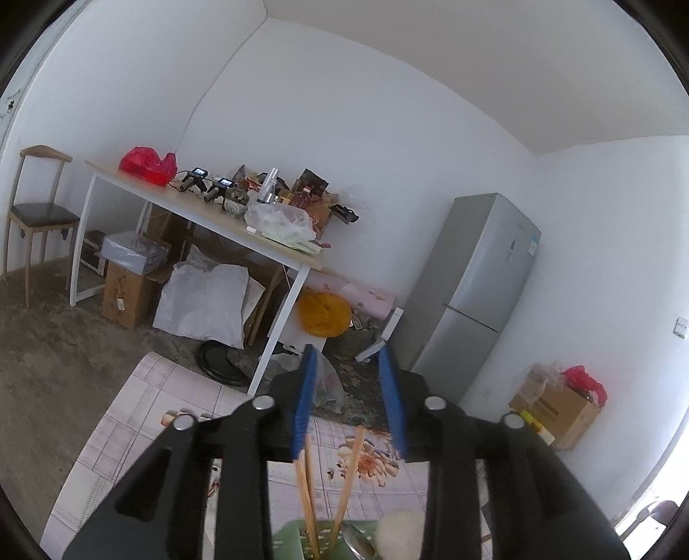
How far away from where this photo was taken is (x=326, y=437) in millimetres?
444

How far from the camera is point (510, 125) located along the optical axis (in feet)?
6.128

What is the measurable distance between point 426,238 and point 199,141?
7.032 feet

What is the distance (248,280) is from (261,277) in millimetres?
180

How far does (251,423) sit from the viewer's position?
2.68 inches

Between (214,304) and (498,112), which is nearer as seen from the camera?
(214,304)

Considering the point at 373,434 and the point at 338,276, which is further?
the point at 338,276

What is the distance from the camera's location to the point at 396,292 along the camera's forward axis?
2173 mm

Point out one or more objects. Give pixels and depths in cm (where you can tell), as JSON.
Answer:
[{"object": "chair", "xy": [40, 215]}, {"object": "white-framed side table", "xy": [207, 220], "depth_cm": 77.3}, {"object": "grey fridge", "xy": [477, 288], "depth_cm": 163.4}, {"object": "caddy", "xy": [296, 538]}, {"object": "white spoon", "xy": [399, 533]}]

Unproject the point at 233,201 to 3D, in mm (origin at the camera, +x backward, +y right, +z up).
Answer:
(-987, -464, 364)

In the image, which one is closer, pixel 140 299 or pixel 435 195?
pixel 140 299

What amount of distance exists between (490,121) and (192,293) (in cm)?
291.6

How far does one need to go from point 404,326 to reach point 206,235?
64.65 inches

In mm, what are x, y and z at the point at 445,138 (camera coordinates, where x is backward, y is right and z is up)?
(-1962, 889, 1340)

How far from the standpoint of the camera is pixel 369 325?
1942 millimetres

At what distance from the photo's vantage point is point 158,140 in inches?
59.59

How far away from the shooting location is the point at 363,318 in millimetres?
1896

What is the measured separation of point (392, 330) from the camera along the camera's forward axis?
199.7cm
